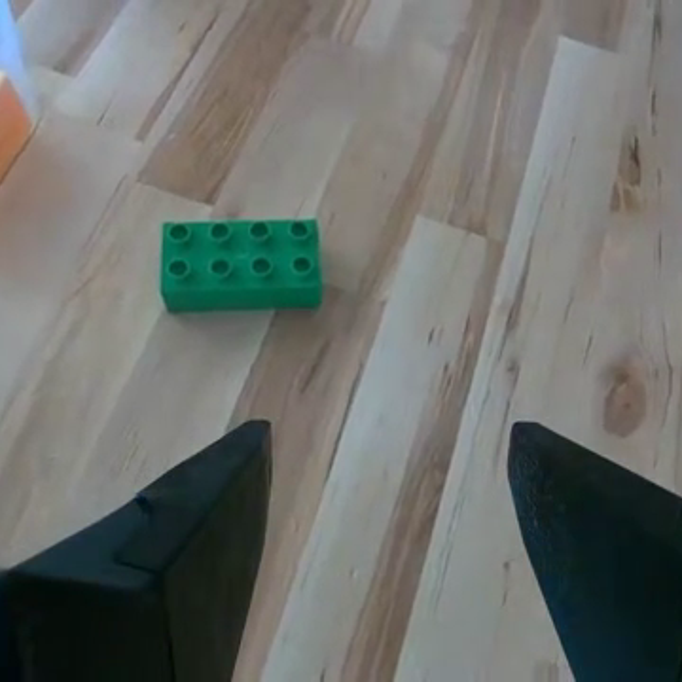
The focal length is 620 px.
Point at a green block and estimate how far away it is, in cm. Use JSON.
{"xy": [237, 264], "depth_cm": 24.8}
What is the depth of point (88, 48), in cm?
30.8
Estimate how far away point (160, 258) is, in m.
0.268
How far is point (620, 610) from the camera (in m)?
0.073
